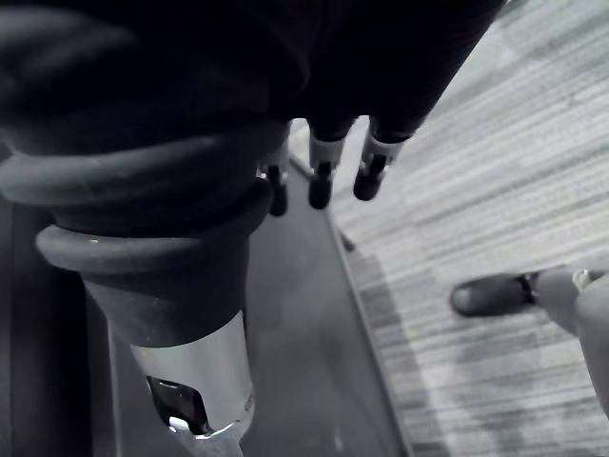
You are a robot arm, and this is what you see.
Question: Give me the range from the camera to pixel (x=461, y=433).
[A] 0.950 m
[B] 0.495 m
Answer: B

Question: Give me the range from the camera to pixel (x=549, y=150).
[A] 0.508 m
[B] 0.319 m
Answer: A

Question: Give me the range from the camera to pixel (x=509, y=25).
[A] 0.574 m
[B] 0.343 m
[C] 0.960 m
Answer: A

